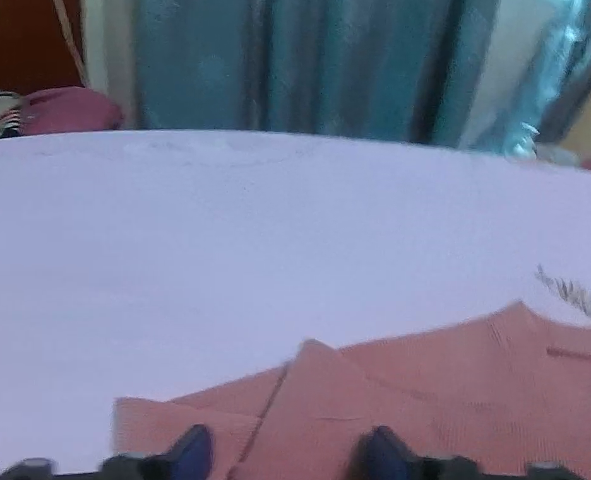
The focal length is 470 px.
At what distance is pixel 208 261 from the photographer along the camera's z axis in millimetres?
245

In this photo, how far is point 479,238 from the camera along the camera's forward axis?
0.290 meters

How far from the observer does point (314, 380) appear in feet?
0.559

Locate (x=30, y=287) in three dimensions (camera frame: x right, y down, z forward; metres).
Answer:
(-0.138, 0.020, 0.218)

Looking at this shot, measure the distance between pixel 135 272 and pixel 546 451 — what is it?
0.700 feet

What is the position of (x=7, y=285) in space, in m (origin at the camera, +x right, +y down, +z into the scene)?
(-0.154, 0.018, 0.218)

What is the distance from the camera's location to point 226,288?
23.0cm

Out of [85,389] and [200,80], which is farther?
[200,80]

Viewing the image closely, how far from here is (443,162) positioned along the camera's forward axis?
1.230 ft

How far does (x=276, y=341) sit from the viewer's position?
0.673 feet

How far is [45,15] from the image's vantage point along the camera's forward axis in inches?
39.33

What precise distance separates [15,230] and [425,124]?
1.086 metres

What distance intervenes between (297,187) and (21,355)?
7.91 inches

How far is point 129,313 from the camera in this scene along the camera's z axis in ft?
0.690

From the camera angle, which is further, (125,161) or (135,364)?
(125,161)

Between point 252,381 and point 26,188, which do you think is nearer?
point 252,381

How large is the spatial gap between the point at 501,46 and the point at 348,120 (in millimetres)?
483

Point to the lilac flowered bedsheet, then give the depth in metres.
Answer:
(116, 276), 0.231 metres
